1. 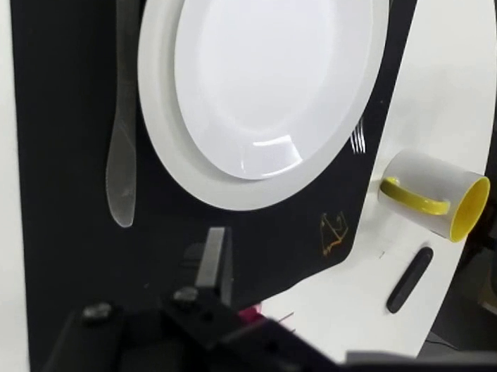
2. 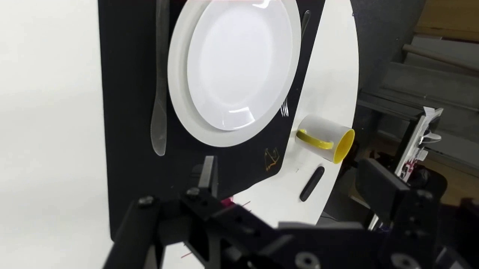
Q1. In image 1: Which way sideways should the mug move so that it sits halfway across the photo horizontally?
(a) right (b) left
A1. b

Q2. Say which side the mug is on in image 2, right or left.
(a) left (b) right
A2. b

